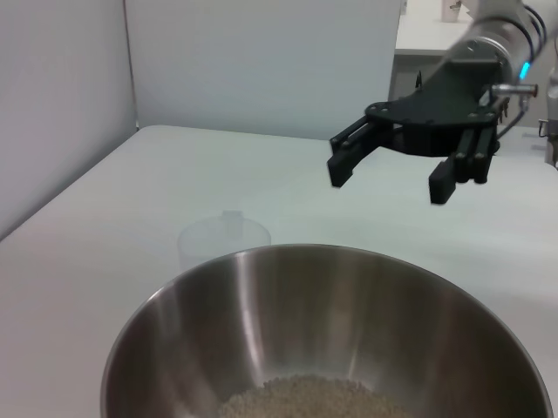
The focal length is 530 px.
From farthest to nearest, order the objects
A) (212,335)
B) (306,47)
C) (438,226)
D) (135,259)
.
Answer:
(306,47), (438,226), (135,259), (212,335)

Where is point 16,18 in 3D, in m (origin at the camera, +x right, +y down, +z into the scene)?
(-0.254, -0.191, 0.531)

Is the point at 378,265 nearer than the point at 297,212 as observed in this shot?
Yes

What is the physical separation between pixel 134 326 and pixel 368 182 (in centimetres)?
42.1

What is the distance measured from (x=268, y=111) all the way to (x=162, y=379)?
0.550 meters

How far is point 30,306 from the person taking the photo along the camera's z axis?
1.468ft

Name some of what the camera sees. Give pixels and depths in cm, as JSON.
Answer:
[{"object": "grain cup", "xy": [225, 240], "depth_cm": 54.2}, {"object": "bowl", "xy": [330, 335], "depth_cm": 37.8}]

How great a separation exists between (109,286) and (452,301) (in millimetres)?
292

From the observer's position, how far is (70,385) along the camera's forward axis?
1.230 ft

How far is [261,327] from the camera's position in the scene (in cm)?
37.5

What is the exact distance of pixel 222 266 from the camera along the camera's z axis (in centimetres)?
36.2

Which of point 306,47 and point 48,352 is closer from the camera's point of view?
point 48,352

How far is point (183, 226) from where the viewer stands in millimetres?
565

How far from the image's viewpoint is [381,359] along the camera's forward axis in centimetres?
36.5

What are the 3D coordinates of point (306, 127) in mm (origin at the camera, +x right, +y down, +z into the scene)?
(51, -127, 805)

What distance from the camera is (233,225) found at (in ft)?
1.864

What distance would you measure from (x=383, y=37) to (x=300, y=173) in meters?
0.222

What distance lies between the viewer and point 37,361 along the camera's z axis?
394mm
